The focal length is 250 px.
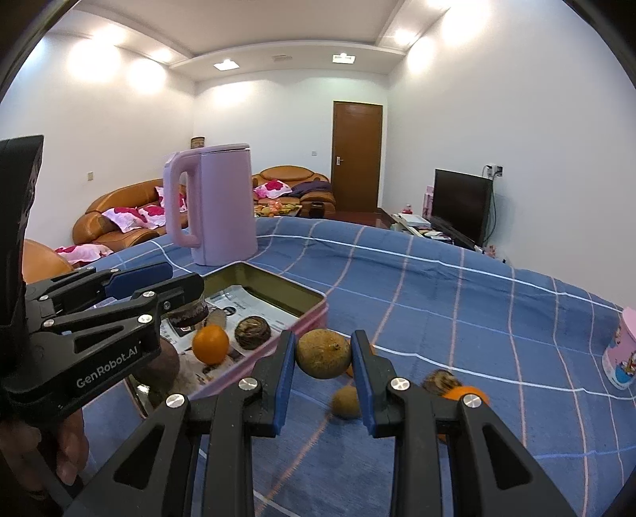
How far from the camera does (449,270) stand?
0.327 meters

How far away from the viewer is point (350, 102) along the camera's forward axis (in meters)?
3.472

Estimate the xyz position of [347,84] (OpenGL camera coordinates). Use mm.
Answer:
(475, 3315, -3332)

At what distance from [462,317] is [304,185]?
343.3 cm

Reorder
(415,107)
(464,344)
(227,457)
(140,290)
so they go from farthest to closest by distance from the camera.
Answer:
(415,107) > (464,344) > (140,290) > (227,457)

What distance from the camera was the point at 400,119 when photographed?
2975mm

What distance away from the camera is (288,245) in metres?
0.458

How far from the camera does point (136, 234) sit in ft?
5.247

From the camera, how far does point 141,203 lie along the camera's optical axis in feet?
7.215

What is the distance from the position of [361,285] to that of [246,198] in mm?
254

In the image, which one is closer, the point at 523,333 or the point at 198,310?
the point at 198,310

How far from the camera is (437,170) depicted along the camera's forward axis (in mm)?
1772

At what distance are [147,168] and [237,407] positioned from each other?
3809 mm

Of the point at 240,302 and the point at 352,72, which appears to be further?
the point at 352,72

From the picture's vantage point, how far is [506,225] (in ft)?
3.875

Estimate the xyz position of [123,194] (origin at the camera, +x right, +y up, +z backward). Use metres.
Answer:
(-2.136, 0.862, -1.904)

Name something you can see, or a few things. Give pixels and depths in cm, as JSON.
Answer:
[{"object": "brownish-green round fruit", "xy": [324, 354], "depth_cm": 10.5}, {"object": "dark brown fruit", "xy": [441, 381], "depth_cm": 17.2}, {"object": "small brown fruit", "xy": [346, 401], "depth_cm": 16.3}]

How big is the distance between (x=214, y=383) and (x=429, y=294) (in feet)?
0.959
